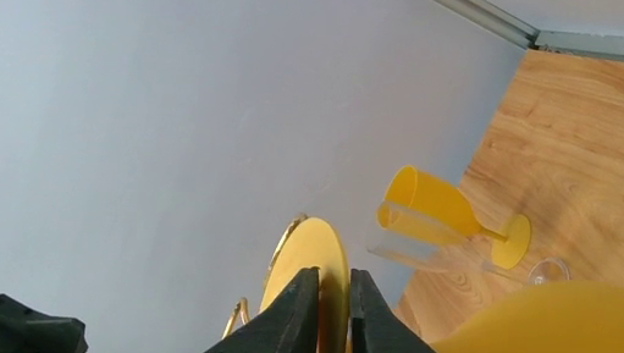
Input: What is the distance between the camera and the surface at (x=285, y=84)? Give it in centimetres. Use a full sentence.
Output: The surface at (x=285, y=84) has a depth from the camera of 81.4 cm.
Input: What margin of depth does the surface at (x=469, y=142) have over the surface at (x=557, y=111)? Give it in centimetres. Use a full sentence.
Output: The surface at (x=469, y=142) sits deeper in the scene than the surface at (x=557, y=111), by 22.4 cm.
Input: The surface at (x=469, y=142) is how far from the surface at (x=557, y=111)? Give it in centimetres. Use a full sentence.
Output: distance from the surface at (x=557, y=111) to the surface at (x=469, y=142) is roughly 23.0 cm
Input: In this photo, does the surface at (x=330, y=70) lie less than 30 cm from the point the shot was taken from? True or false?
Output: False.
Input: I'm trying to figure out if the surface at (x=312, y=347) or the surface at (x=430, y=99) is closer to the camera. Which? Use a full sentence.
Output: Of the surface at (x=312, y=347) and the surface at (x=430, y=99), the shallower in depth is the surface at (x=312, y=347).
